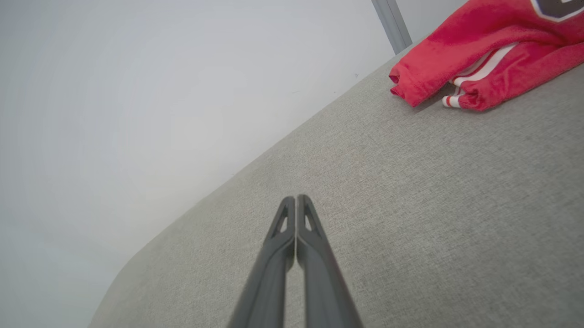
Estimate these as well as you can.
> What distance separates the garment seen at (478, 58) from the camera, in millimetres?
205 mm
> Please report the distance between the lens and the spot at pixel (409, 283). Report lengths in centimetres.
15.0 cm
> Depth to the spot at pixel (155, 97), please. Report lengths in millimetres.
569 mm
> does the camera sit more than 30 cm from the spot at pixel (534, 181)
No
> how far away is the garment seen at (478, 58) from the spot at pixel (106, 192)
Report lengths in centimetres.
90.9 cm
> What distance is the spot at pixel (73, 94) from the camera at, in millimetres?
528 mm
